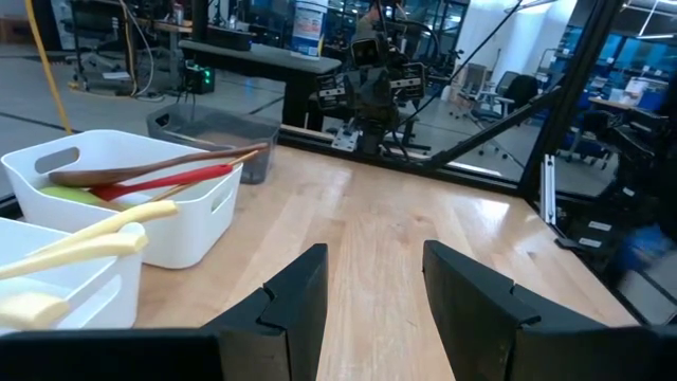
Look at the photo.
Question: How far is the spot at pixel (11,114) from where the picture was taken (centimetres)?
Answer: 283.5 cm

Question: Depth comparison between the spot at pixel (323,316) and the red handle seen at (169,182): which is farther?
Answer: the red handle seen at (169,182)

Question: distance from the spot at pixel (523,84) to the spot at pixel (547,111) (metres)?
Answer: 4.260 m

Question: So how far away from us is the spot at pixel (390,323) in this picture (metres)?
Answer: 0.333 m

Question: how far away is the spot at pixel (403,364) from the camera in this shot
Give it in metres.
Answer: 0.292 m

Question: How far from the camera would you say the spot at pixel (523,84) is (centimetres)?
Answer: 430.9 cm

